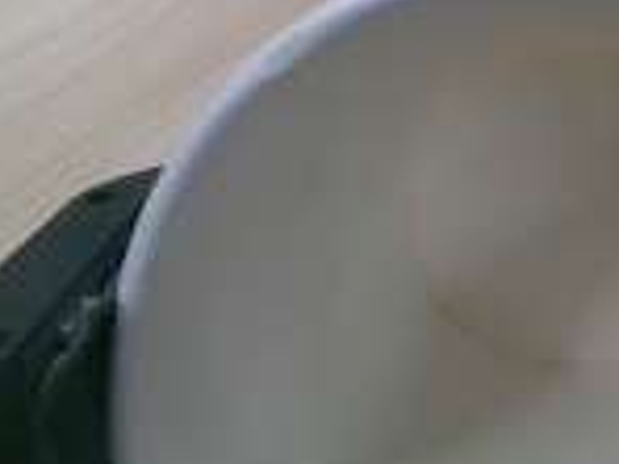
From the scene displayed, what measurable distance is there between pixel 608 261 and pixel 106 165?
15.7 centimetres

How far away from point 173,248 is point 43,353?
1.3 centimetres

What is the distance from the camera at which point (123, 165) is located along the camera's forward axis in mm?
248

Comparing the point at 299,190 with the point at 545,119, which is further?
the point at 545,119

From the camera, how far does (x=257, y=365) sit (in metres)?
0.093

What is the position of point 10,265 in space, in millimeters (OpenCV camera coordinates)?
(-24, 3, 80)

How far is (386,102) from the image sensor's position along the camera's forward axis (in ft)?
0.311

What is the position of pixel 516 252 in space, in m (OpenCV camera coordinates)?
(0.030, 0.003, 0.127)

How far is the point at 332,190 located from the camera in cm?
9.6

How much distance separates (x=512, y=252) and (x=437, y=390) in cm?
2.2

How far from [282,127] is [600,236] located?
0.201ft

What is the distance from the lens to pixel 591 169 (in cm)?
11.8

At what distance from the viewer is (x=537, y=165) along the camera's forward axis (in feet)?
0.393

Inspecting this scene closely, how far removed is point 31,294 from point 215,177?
0.017 meters

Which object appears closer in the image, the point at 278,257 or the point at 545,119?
the point at 278,257

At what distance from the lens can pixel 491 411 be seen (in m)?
0.119

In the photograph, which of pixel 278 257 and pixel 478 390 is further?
pixel 478 390

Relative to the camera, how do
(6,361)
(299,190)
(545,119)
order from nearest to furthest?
(6,361) → (299,190) → (545,119)

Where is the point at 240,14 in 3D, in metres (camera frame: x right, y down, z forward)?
(-0.019, -0.064, 0.268)

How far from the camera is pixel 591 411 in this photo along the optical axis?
0.116 meters

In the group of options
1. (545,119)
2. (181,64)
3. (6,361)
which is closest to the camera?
(6,361)

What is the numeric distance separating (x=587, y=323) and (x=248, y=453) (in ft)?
0.197

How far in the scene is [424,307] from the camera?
0.129m
